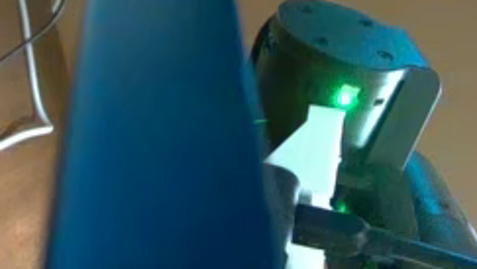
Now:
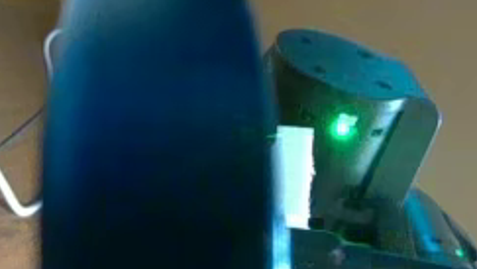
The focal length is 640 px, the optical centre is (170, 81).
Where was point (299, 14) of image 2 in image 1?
out of view
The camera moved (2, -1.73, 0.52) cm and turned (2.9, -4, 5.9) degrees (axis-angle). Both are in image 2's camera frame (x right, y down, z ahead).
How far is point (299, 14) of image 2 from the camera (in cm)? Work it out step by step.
Match in image 1: out of view, so can't triangulate
Estimated depth ≈ 98.3 cm
